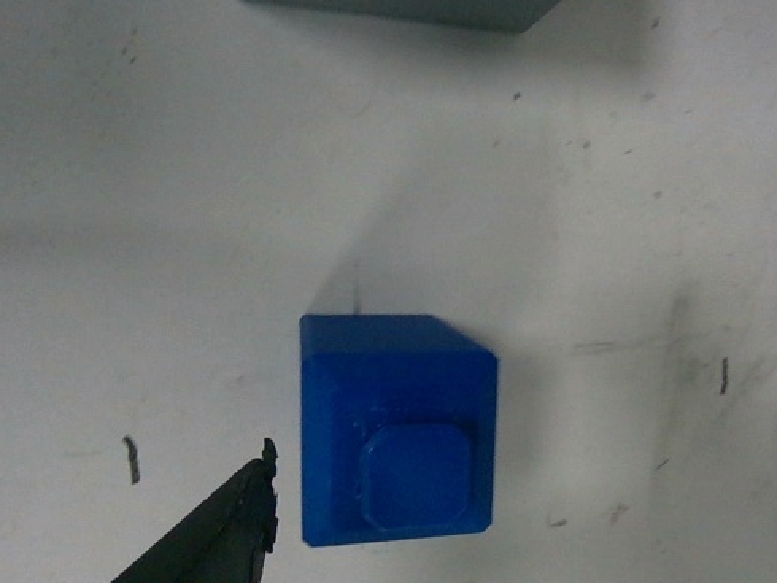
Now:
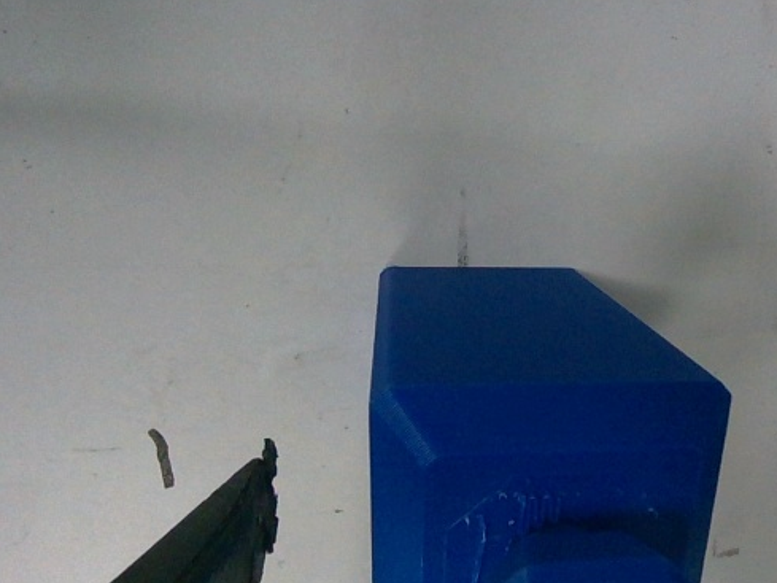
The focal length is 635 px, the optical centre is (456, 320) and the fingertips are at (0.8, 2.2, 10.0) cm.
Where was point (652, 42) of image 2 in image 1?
[476, 170]
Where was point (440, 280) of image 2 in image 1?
[341, 321]
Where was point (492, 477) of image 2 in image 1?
[369, 399]
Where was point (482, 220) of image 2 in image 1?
[369, 282]
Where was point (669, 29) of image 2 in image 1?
[486, 163]
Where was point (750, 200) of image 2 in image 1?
[546, 269]
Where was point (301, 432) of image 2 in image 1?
[241, 436]
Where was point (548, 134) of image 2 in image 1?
[412, 228]
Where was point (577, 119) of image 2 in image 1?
[430, 219]
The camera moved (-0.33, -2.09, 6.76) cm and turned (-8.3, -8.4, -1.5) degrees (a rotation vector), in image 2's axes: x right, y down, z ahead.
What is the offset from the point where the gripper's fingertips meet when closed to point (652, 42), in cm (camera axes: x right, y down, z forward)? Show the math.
Same point in image 1: (476, 170)
Lens distortion: small
With the camera's turn undone = (476, 170) rotated by (8.3, 8.4, 1.5) degrees = (579, 67)
Shift in x = 579 - 652 = -73 px
Pixels from centre = 579 - 456 = 123 px
Depth = (focal length * move right - pixels from centre * move ahead) / shift = (635 * (-0.33) - 123 * 6.76) / (-73) = (-209.55 - 831.48) / (-73) = -1041.03 / (-73) = 14.3 cm
Right of the camera = (x - centre x) * depth / focal length = (652 - 456) * 14.3 / 635 = 4.4 cm
Down from the camera = (y - centre y) * depth / focal length = (42 - 320) * 14.3 / 635 = -6.3 cm
Offset = (right, down, depth) - fingertips = (4.4, -6.3, 14.3) - (0.8, 2.2, 10.0) = (3.6, -8.5, 4.3) cm
Would the fingertips close on that exact spot? no
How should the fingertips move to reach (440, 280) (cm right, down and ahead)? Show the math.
Same point in image 1: (341, 321)
Lens distortion: small
With the camera's turn undone = (341, 321) rotated by (8.3, 8.4, 1.5) degrees = (436, 227)
Shift in y = 227 - 280 = -53 px
Pixels from centre = 227 - 320 = -93 px
Depth = (focal length * move down - pixels from centre * move ahead) / shift = (635 * (-2.09) - (-93) * 6.76) / (-53) = (-1327.15 - (-628.68)) / (-53) = -698.47 / (-53) = 13.2 cm
Right of the camera = (x - centre x) * depth / focal length = (440 - 456) * 13.2 / 635 = -0.3 cm
Down from the camera = (y - centre y) * depth / focal length = (280 - 320) * 13.2 / 635 = -0.8 cm
Offset = (right, down, depth) - fingertips = (-0.3, -0.8, 13.2) - (0.8, 2.2, 10.0) = (-1.1, -3.0, 3.2) cm
Would the fingertips close on that exact spot? no
